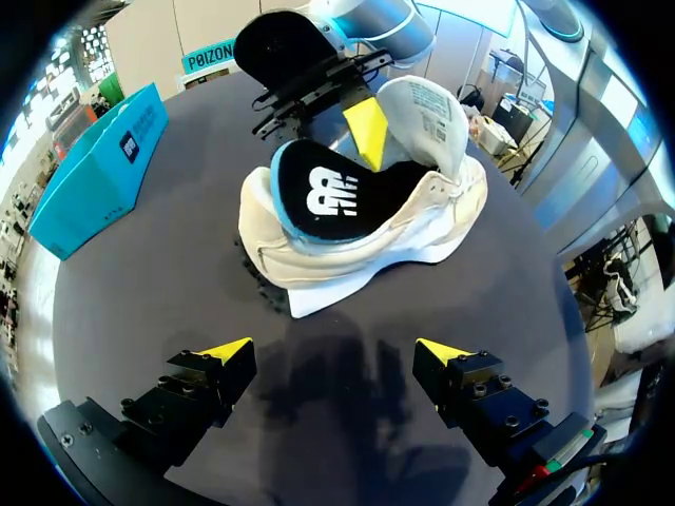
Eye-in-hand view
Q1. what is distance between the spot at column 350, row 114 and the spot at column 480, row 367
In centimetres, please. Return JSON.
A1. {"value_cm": 15.9}

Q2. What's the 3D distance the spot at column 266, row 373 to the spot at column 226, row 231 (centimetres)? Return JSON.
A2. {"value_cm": 16.1}

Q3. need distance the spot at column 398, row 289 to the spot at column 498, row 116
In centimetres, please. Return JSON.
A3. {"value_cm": 258.4}

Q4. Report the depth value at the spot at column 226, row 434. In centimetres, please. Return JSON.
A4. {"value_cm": 13.9}

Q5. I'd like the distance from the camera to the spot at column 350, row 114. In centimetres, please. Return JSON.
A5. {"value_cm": 12.9}

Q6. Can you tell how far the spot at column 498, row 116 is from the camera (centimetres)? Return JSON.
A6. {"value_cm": 150.3}

